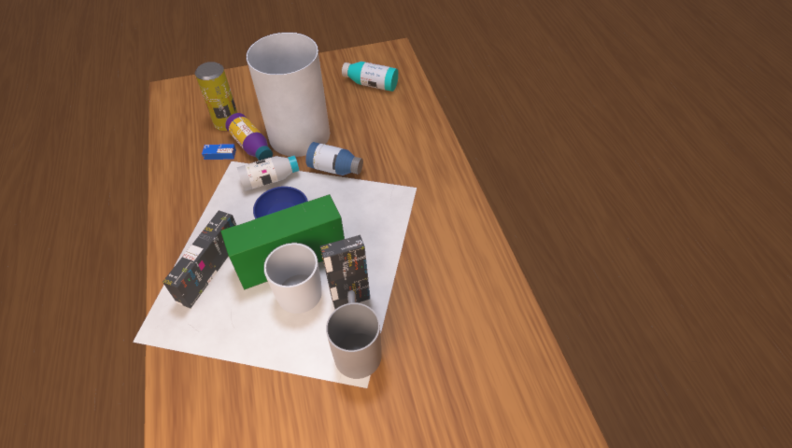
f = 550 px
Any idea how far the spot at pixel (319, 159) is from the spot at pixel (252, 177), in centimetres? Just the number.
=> 12.5
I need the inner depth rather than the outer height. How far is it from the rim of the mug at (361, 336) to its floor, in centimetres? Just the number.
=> 8.7
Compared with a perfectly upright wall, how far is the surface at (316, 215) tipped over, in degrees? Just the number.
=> 90
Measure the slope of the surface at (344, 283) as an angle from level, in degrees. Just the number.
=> 90
